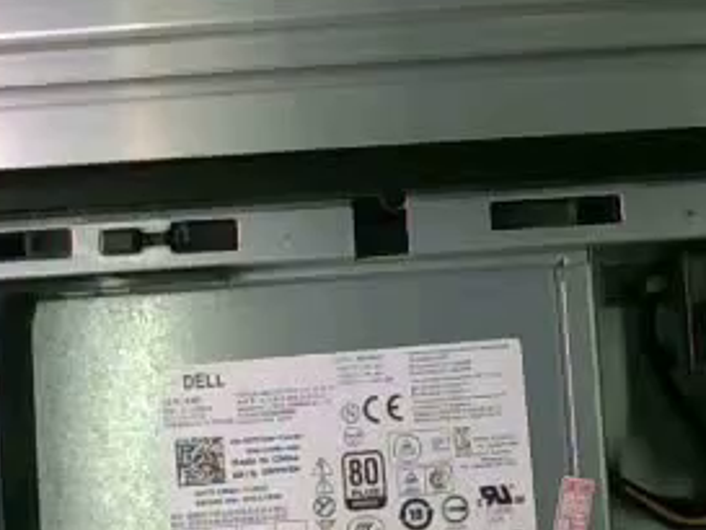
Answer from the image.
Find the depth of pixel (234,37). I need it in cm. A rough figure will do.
39 cm
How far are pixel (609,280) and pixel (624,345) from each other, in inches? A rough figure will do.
1 in
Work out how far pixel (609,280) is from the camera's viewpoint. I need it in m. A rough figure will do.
0.36 m
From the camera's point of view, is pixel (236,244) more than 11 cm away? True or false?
true
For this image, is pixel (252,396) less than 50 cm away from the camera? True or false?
true
